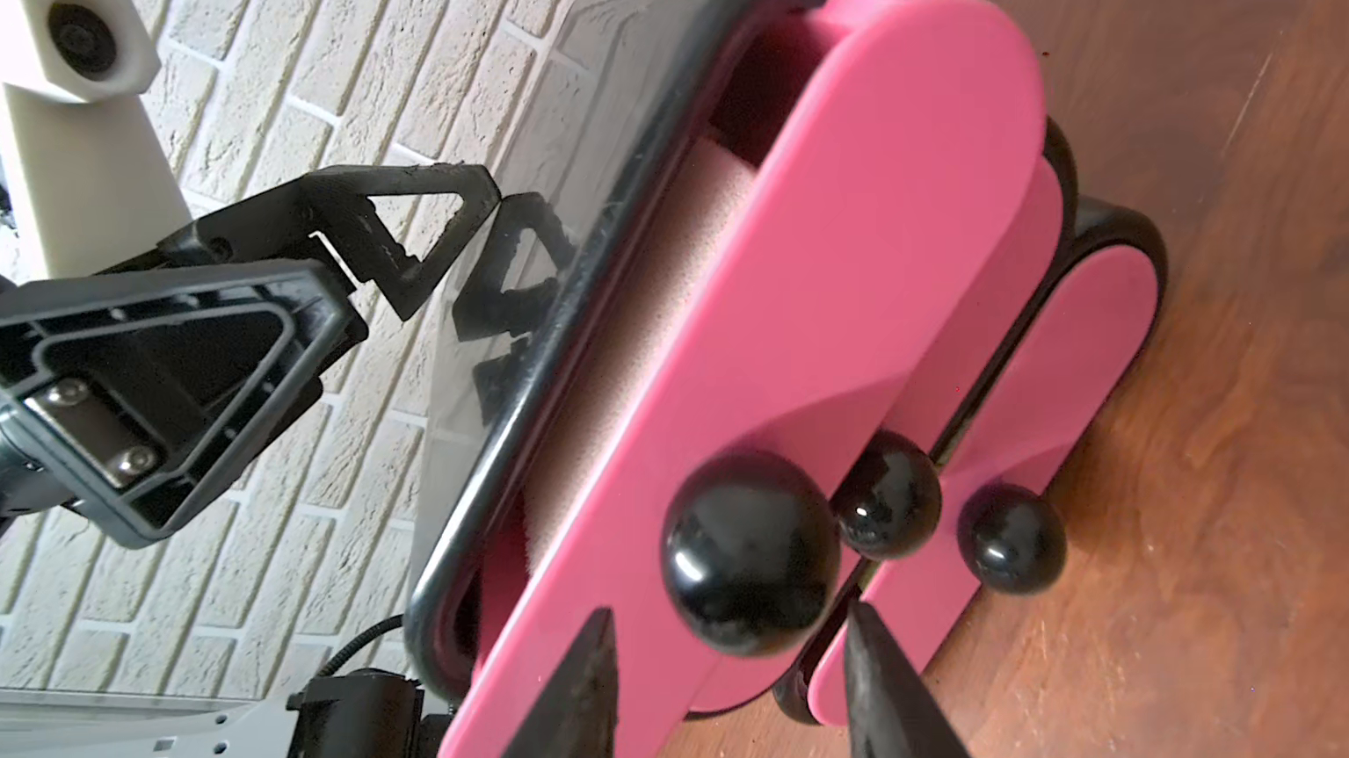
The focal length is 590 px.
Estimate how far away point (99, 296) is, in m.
0.146
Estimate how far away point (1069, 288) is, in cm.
16.5
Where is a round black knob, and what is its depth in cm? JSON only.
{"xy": [748, 537], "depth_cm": 9.9}
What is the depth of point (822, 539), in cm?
10.3
